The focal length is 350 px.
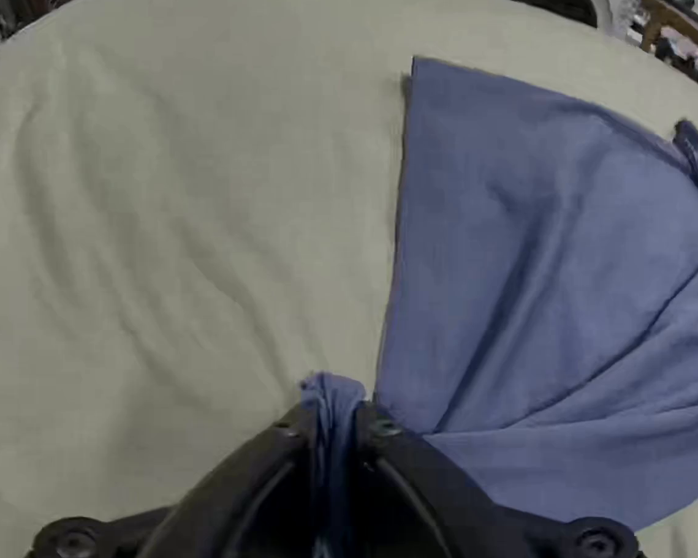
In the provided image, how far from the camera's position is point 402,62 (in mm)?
270

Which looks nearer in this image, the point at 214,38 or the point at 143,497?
the point at 143,497

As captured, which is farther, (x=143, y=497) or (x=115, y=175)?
(x=115, y=175)

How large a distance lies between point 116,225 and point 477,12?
2.010ft

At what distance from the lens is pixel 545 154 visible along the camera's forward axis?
0.189 metres

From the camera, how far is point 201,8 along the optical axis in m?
0.346

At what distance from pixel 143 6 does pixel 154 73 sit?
1.074 feet

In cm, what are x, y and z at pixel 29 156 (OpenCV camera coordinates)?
(-22.9, -8.4, 16.9)

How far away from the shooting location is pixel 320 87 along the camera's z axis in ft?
0.753

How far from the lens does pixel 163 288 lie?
14.0 cm

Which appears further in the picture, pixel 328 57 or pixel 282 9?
pixel 282 9

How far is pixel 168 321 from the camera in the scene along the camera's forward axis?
0.438 ft

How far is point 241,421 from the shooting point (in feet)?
0.387

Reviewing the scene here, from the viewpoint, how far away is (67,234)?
0.144 metres

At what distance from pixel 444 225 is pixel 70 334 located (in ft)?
0.593

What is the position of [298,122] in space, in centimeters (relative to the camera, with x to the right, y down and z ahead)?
(-3.1, -9.7, 20.2)

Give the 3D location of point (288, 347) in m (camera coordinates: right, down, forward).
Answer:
(-0.023, 0.027, 0.133)

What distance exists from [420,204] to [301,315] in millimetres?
82

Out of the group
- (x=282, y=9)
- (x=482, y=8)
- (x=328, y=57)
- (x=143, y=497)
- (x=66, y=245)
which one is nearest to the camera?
(x=143, y=497)

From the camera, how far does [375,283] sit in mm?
149

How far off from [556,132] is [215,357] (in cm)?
24.5

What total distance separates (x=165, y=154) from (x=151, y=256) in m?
0.072

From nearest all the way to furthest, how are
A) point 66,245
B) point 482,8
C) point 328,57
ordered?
point 66,245, point 328,57, point 482,8
